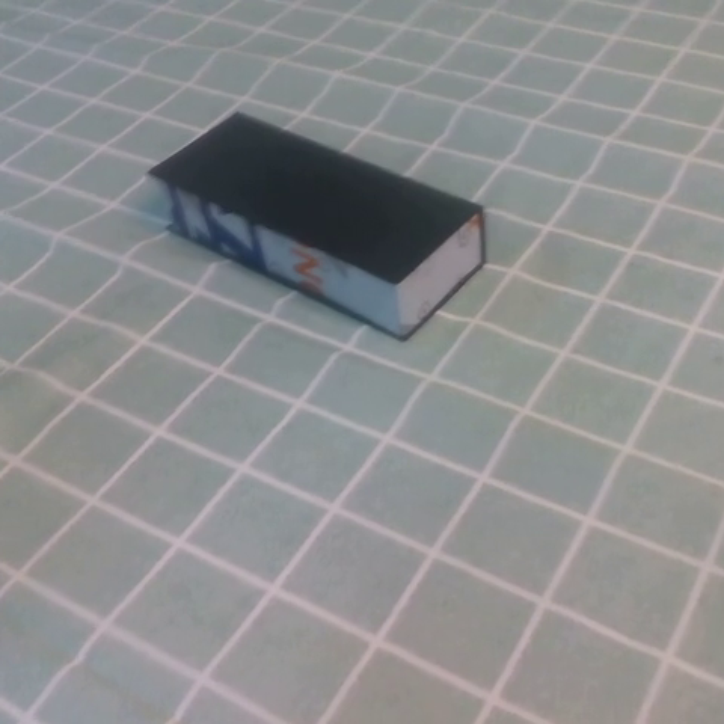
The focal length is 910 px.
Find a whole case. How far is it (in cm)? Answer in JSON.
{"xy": [320, 219], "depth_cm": 47.1}
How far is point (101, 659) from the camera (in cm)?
35.0
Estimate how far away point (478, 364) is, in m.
0.445
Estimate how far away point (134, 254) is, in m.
0.536
